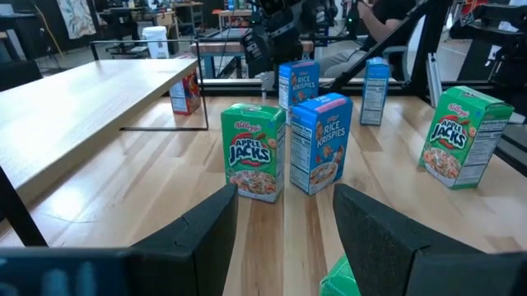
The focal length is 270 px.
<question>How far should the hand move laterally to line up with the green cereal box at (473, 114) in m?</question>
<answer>right 0.249 metres</answer>
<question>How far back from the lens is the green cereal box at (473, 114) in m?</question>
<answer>0.330 metres</answer>
